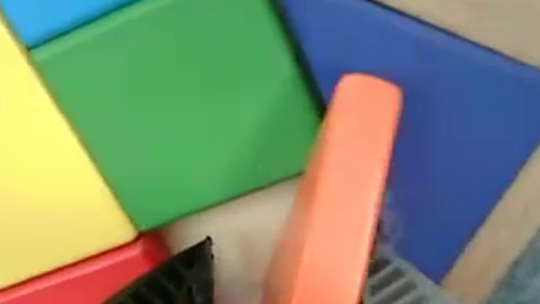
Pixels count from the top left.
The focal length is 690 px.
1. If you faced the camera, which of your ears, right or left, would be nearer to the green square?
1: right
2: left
1: right
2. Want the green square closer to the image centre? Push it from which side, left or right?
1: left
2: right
1: left
